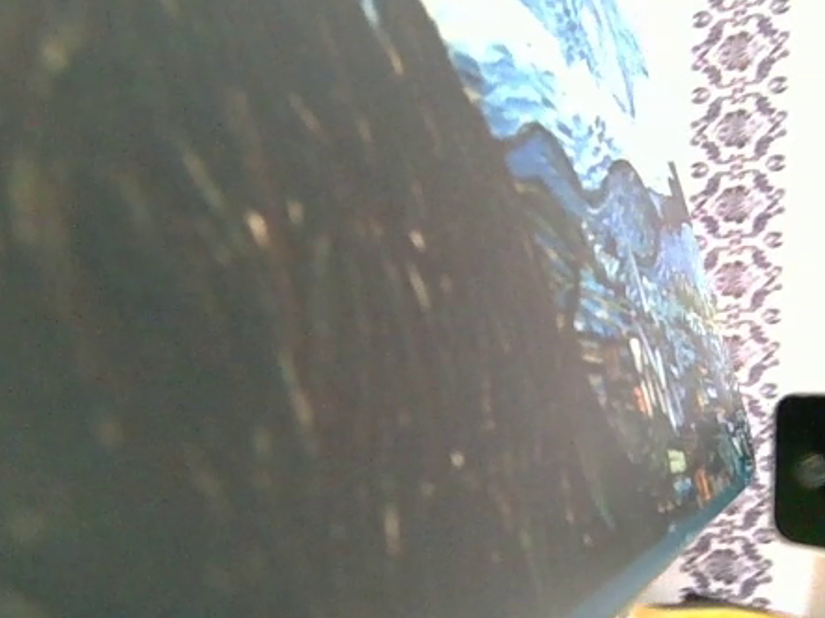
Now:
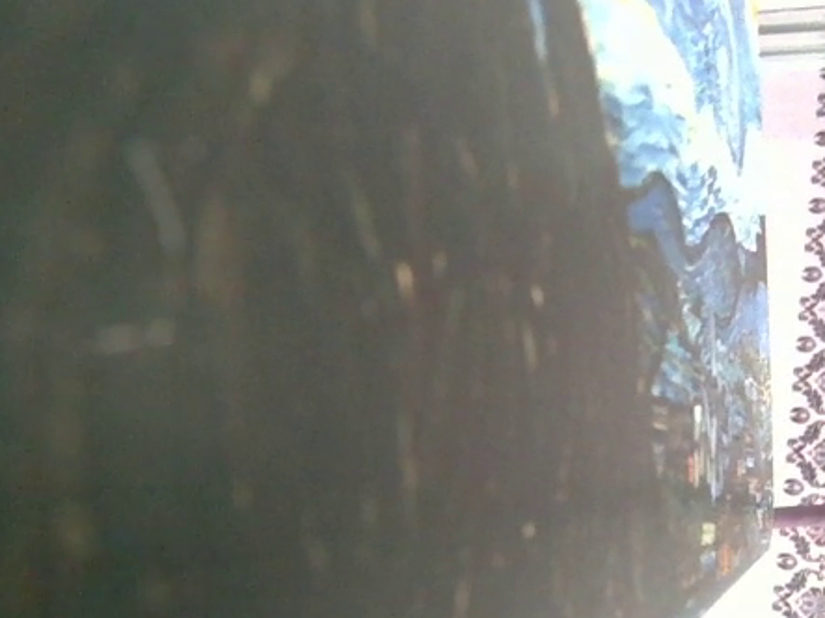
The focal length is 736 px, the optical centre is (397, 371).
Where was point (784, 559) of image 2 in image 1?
out of view
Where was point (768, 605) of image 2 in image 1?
out of view
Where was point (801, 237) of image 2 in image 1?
out of view
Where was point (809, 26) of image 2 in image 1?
out of view
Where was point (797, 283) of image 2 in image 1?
out of view
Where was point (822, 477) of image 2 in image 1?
out of view
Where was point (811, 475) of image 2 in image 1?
out of view
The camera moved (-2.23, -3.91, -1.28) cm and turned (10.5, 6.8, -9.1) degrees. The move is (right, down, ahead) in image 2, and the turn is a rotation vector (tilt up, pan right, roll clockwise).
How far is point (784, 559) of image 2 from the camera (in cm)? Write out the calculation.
Same point in image 1: out of view, so can't triangulate
Depth ≈ 58.7 cm
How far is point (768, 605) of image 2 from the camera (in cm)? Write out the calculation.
Same point in image 1: out of view, so can't triangulate
Depth ≈ 58.6 cm
